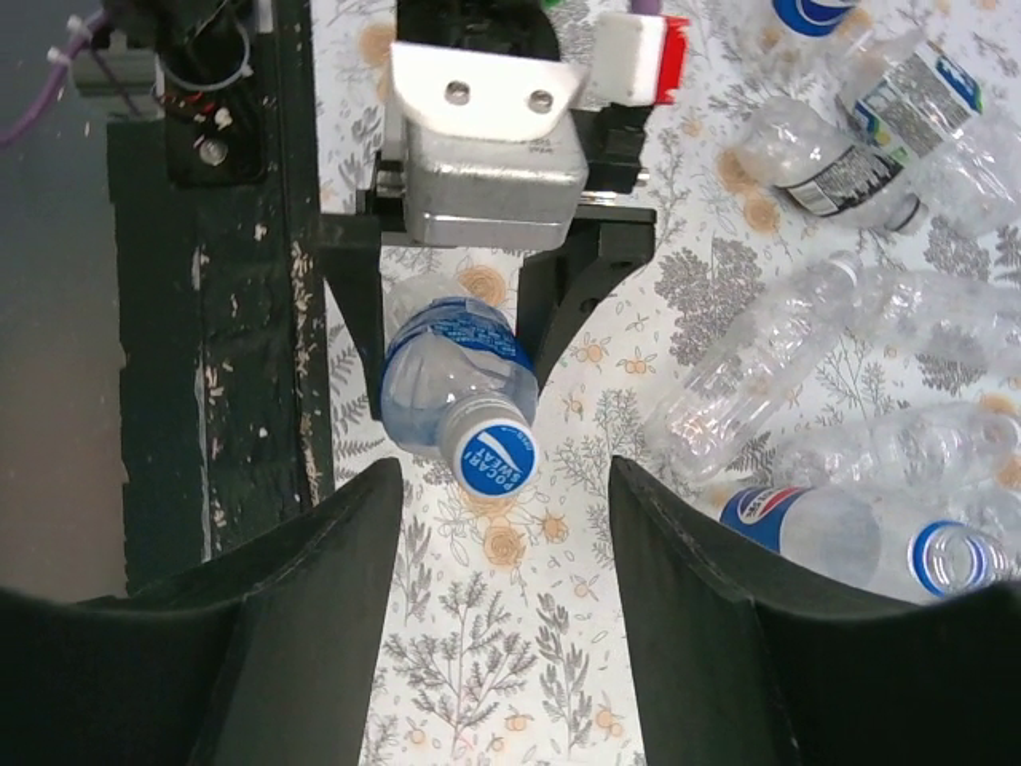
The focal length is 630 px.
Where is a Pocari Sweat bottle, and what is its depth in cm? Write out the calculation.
Position in the image: (458, 398)
Edges: (382, 386), (536, 386)
Size in the image = 536 - 382 = 154 px
Actual size ≈ 6.2 cm
Distance from the camera = focal length × actual size / size in the image = 630 × 6.2 / 154 = 25.4 cm
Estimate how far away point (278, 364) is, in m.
0.46
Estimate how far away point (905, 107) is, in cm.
47.1
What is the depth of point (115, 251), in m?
0.45
